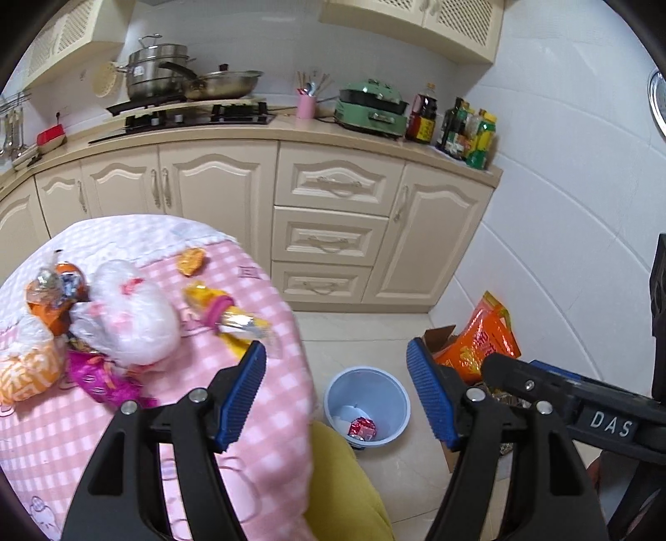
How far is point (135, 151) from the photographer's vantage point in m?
0.57

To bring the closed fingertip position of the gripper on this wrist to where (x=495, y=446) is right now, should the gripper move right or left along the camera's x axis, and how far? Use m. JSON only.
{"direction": "right", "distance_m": 0.044}

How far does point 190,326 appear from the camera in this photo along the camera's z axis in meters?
0.21

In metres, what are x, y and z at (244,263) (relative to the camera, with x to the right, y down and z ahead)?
(-0.109, -0.019, 0.295)

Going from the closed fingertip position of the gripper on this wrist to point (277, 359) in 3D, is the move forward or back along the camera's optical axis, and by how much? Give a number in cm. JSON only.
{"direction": "forward", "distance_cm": 7.7}

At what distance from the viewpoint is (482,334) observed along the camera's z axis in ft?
2.69

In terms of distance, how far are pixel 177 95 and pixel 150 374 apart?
1.06m

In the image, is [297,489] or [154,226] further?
[154,226]

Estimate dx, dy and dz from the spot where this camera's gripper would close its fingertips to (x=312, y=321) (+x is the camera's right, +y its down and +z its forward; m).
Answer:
(-0.104, 0.163, 1.030)

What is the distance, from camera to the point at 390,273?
3.529ft

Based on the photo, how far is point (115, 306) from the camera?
0.15 m

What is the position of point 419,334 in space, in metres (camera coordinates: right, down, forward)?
(0.420, 0.280, 1.214)

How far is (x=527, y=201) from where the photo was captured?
0.68 meters

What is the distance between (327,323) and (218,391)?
1103 millimetres

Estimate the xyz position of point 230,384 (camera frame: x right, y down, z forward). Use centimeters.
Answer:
(-3.7, 3.8, 8.1)

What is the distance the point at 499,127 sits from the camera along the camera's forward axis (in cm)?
75.4

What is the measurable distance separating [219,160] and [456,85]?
4.049ft

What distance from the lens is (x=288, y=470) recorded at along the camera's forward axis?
0.14 metres

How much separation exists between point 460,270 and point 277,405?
1106mm

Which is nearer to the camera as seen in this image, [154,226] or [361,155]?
[154,226]

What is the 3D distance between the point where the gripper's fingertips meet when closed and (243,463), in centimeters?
11.2

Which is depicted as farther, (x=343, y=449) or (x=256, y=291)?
(x=343, y=449)

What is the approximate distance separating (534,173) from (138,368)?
1069 millimetres

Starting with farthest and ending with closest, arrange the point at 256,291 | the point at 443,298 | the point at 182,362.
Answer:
the point at 443,298 → the point at 256,291 → the point at 182,362

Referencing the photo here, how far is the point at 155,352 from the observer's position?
0.498 ft

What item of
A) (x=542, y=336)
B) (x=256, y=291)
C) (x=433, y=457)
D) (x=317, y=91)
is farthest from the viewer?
(x=317, y=91)

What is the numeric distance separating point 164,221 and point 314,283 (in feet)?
2.49
